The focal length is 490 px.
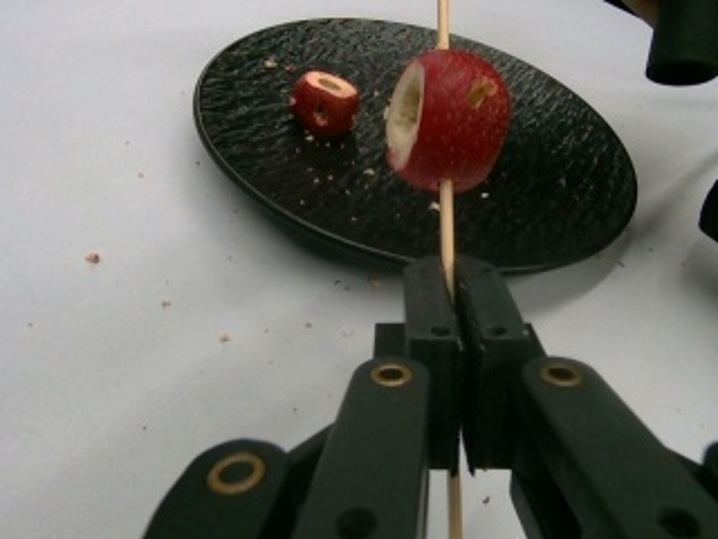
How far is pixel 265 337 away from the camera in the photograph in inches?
6.36

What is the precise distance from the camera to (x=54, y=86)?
241mm

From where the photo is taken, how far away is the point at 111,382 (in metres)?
0.14

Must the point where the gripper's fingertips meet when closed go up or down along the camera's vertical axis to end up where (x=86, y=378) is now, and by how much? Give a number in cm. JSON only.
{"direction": "down", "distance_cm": 2.4}

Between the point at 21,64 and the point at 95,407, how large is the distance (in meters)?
0.20

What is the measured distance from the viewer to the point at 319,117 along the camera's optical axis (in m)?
0.22

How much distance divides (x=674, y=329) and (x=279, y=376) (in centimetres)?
15.7

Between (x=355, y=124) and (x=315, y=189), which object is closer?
(x=315, y=189)

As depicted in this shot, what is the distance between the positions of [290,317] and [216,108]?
0.10m

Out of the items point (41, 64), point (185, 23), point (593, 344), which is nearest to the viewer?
point (593, 344)

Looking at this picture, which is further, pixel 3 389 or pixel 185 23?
pixel 185 23

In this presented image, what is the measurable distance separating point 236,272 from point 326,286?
32mm

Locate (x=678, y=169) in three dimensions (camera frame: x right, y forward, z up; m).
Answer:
(0.194, 0.280, 0.061)

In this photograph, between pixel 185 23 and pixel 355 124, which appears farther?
pixel 185 23

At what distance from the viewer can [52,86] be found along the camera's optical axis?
24.1cm

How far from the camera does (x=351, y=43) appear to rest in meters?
0.28

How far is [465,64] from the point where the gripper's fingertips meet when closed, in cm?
5.2

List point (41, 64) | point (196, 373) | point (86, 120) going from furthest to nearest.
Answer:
1. point (41, 64)
2. point (86, 120)
3. point (196, 373)

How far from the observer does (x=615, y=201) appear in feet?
0.69

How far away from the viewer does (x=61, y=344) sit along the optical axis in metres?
0.15

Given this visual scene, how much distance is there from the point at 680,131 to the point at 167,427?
35.5cm

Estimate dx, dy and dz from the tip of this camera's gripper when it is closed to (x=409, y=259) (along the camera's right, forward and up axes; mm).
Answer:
(-2, 50, 11)

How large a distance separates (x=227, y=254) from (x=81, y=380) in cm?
6.2

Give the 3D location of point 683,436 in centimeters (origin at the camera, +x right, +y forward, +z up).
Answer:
(10.9, 15.5, -5.6)

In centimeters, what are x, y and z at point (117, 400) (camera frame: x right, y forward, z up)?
(-6.7, 14.1, -3.7)

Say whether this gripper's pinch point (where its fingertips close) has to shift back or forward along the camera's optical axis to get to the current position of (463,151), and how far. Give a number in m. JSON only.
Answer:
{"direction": "back", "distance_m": 0.026}

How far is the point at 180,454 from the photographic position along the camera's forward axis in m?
0.13
